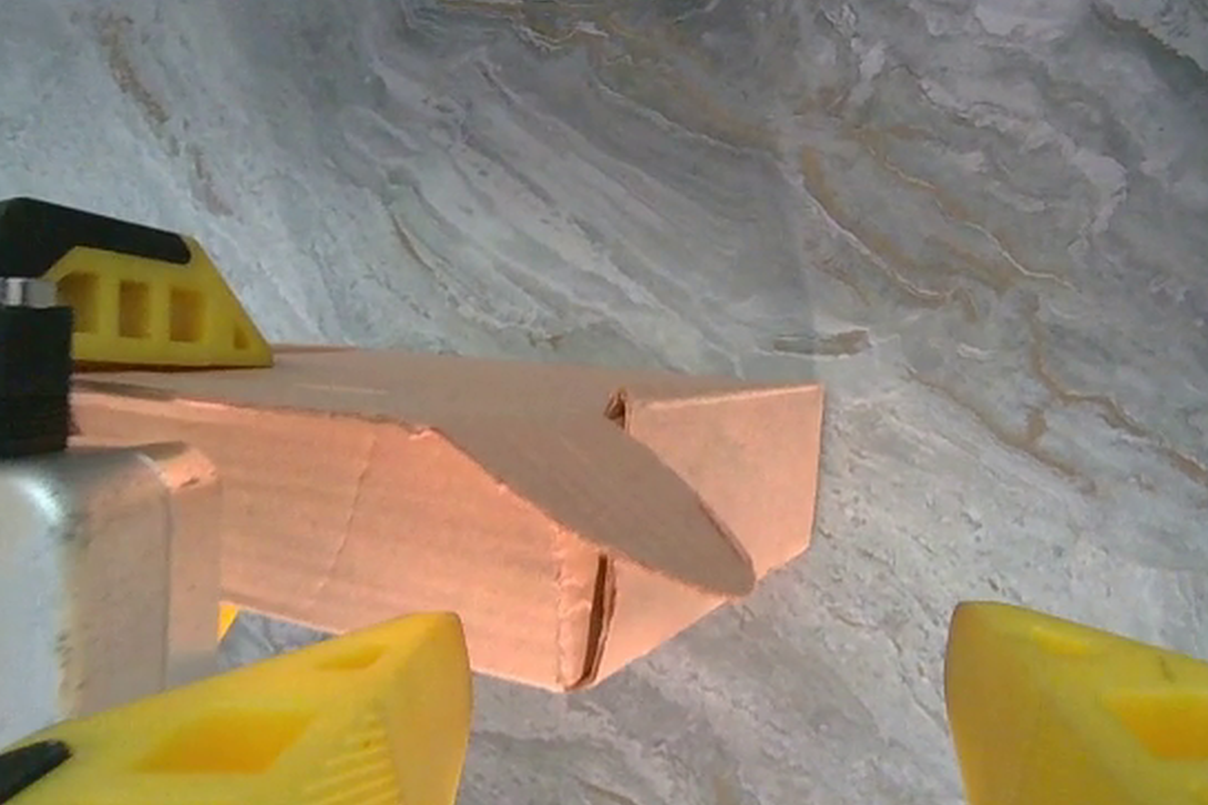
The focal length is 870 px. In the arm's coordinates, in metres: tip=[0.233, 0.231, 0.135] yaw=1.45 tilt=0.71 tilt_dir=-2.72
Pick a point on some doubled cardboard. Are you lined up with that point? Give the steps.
Doubled cardboard: at (502, 500)
Going straight down, the gripper lands at: (918, 541)
Offset right in the image ~ -0.032 m
Offset up in the image ~ 0.015 m
Image right, in the arm's axes = (cos(yaw), sin(yaw)) = (cos(1.45), sin(1.45)) = (0.121, 0.993)
Image up, in the arm's axes = (-sin(yaw), cos(yaw)) = (-0.993, 0.121)
Move = offset right * image right + offset up * image up = -0.032 * (0.121, 0.993) + 0.015 * (-0.993, 0.121) = (-0.019, -0.030) m
Goal = tip + move = (0.233, 0.231) + (-0.019, -0.030) = (0.214, 0.201) m
Length of the move = sqrt((-0.019)**2 + (-0.030)**2) = 0.036 m
Lined up (within 0.02 m)? 0.036 >= 0.02, so no
